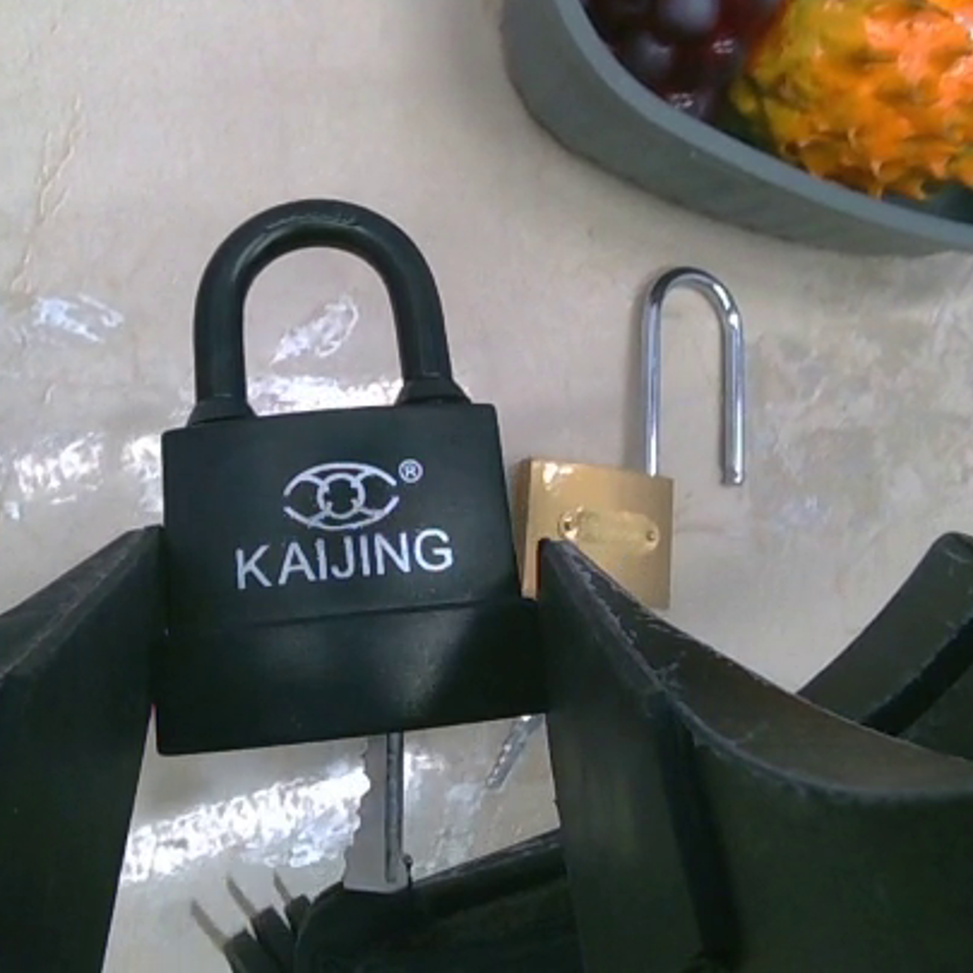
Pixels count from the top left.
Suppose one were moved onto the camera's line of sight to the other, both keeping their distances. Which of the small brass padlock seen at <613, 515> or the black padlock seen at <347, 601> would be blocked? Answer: the small brass padlock
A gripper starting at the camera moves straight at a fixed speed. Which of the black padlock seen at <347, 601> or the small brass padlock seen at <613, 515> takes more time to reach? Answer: the small brass padlock
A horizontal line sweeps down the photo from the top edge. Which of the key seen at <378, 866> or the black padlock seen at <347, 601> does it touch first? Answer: the black padlock
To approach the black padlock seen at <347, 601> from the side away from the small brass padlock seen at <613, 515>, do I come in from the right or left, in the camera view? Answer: left
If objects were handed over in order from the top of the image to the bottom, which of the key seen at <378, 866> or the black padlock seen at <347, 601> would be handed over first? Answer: the black padlock
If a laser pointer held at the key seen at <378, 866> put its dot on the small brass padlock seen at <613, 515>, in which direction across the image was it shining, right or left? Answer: right
